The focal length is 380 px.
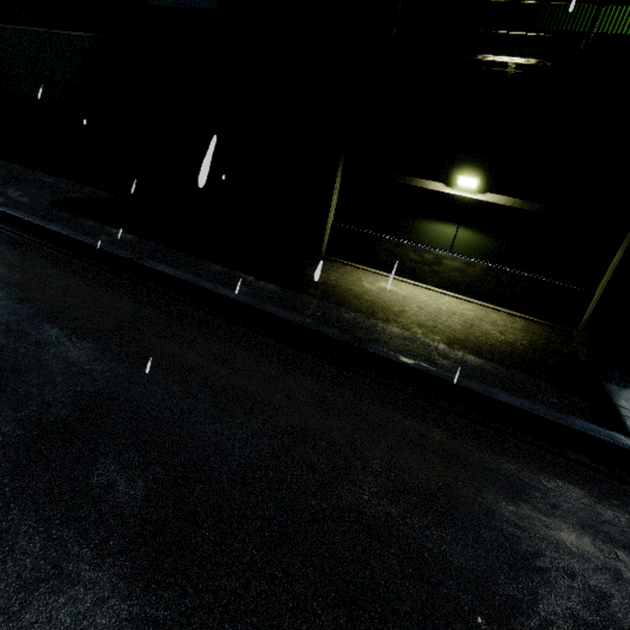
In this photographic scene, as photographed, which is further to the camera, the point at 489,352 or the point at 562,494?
the point at 489,352

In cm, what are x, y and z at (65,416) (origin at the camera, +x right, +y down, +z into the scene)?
(-264, 108, 393)

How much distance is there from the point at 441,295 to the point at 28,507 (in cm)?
972

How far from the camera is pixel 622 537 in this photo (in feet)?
13.1

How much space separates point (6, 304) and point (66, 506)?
168 inches

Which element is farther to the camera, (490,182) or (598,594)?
(490,182)

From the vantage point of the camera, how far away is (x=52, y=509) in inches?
118

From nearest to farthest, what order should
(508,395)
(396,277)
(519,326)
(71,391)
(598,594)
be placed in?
(598,594) < (71,391) < (508,395) < (519,326) < (396,277)

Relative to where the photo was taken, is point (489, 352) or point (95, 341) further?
point (489, 352)

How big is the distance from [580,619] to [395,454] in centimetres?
199

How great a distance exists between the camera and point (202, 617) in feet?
8.30

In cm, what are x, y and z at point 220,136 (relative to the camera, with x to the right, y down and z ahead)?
(-307, -575, 1245)

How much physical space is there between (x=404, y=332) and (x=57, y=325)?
625cm

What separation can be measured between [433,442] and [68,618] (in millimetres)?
3916

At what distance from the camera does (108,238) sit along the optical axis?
10.4 meters

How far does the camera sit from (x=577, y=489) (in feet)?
14.9

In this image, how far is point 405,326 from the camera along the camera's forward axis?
832cm

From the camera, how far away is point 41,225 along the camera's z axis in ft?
29.1

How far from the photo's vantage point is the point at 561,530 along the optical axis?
3907 mm

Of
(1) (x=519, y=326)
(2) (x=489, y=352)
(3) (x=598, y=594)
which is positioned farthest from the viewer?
(1) (x=519, y=326)

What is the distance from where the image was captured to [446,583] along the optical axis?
10.2 feet

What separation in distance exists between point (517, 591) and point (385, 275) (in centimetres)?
873

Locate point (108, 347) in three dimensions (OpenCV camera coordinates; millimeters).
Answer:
(-2906, 460, 5271)
